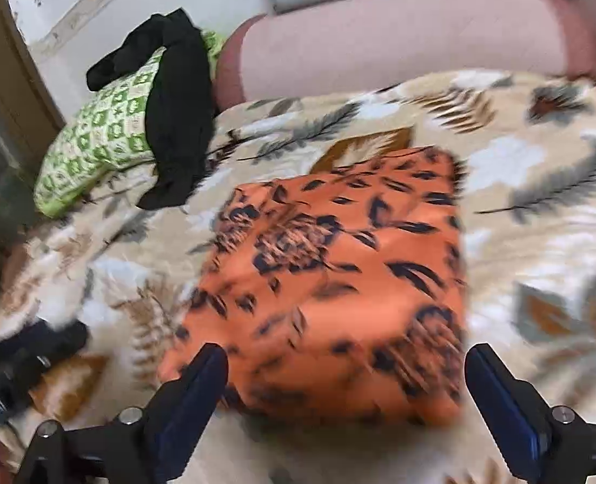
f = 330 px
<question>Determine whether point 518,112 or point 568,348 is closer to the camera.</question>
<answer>point 568,348</answer>
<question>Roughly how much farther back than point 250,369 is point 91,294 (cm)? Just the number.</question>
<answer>17.2</answer>
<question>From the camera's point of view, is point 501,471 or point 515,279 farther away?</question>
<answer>point 515,279</answer>
